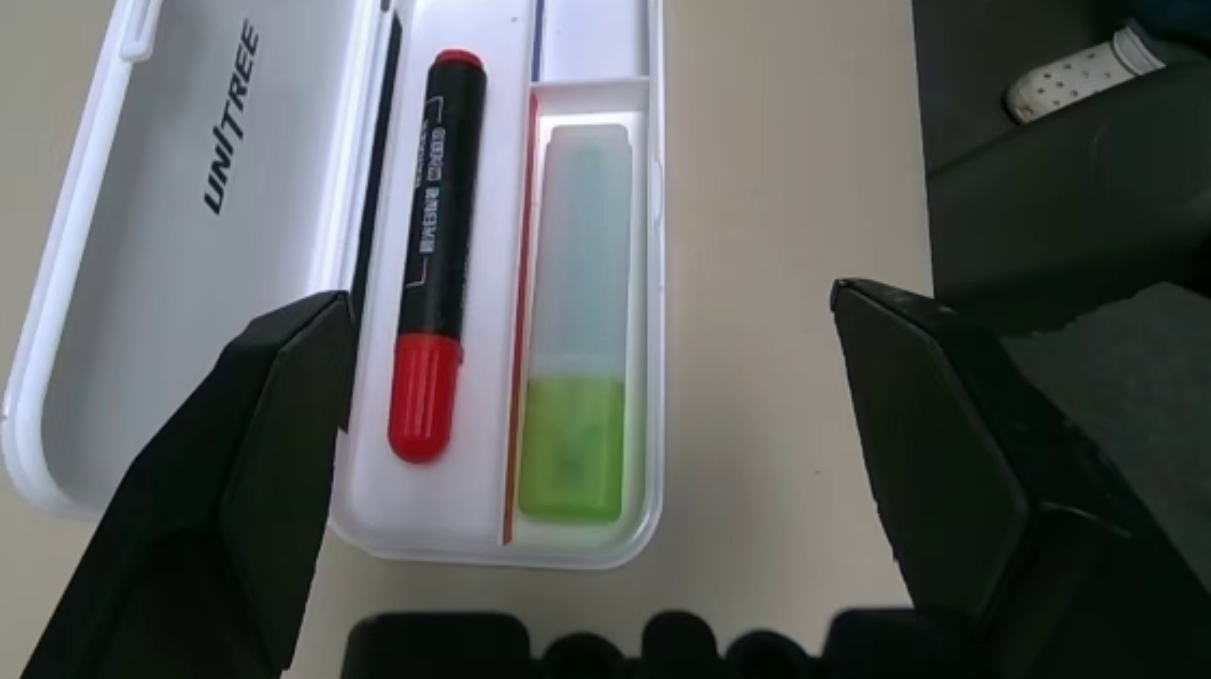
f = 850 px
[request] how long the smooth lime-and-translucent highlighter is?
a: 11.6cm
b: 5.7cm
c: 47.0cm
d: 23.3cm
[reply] a
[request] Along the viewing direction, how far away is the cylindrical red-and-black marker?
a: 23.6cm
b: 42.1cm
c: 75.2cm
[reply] a
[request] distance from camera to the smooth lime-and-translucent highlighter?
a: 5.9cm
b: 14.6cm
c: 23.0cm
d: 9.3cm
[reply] c
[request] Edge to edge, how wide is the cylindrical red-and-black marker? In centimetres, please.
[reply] 1.7cm
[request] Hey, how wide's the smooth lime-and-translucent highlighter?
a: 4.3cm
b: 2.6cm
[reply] b
